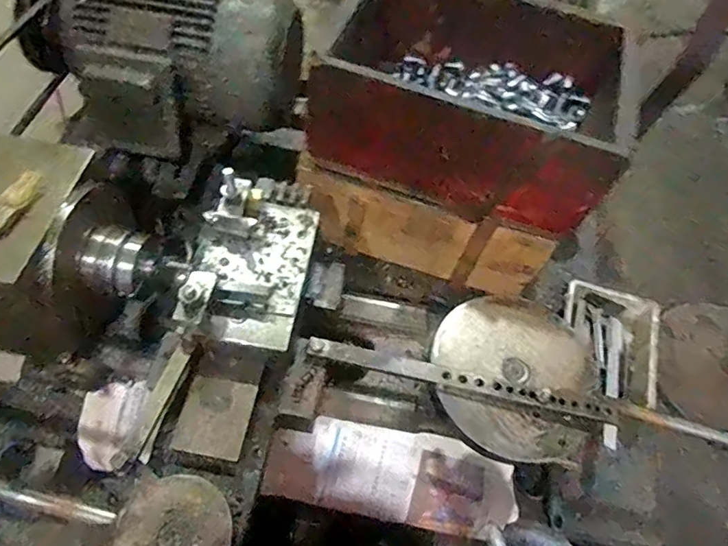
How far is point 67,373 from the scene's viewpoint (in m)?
0.555

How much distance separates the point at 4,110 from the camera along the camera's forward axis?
27.02 inches

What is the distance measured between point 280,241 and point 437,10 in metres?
0.394

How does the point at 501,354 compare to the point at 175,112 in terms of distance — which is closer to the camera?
the point at 501,354

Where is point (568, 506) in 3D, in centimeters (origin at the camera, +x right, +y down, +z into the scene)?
(25.3, 29.0, 64.4)

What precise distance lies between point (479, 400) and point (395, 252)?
31.0cm

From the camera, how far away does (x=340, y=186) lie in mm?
697

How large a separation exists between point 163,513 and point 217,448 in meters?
0.070

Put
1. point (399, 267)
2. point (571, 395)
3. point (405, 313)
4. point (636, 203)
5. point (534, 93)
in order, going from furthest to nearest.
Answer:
point (636, 203), point (399, 267), point (534, 93), point (405, 313), point (571, 395)

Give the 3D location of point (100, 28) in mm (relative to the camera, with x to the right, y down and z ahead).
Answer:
(-351, -325, 665)

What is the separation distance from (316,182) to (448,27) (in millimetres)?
284

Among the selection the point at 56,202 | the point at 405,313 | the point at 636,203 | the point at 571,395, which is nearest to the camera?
the point at 56,202

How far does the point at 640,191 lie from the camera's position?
210.5cm

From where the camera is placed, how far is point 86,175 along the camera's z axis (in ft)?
1.569

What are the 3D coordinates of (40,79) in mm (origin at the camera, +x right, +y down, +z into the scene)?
(-475, -284, 731)

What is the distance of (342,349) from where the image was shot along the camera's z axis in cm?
56.4

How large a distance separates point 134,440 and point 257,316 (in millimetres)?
164

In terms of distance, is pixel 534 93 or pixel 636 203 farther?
pixel 636 203

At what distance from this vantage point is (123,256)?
1.596ft

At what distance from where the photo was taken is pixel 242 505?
1.571 ft

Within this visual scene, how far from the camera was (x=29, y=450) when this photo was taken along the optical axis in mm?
662

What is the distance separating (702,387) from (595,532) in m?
1.200

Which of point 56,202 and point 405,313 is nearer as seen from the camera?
point 56,202
